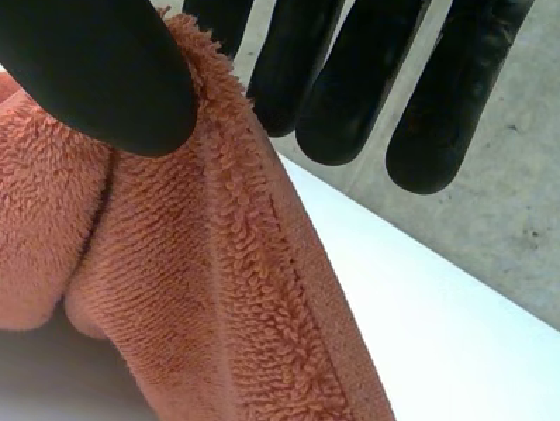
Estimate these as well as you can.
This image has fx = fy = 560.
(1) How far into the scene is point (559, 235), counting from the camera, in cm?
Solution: 60.0 cm
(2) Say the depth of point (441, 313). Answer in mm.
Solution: 544 mm
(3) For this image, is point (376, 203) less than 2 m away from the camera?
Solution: yep
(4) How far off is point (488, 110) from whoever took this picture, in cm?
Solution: 61.4 cm
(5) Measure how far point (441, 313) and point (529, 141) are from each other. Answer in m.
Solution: 0.212 m
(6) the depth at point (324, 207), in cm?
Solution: 65.4 cm
